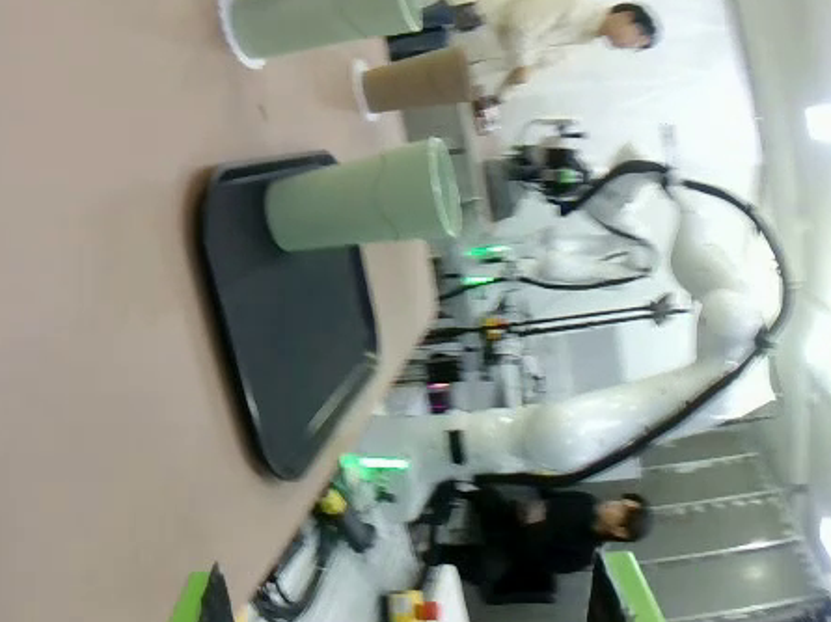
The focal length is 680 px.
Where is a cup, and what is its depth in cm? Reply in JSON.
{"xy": [395, 194], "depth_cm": 54.4}
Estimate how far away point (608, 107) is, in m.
3.135
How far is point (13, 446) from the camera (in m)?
0.284
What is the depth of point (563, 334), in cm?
264.4
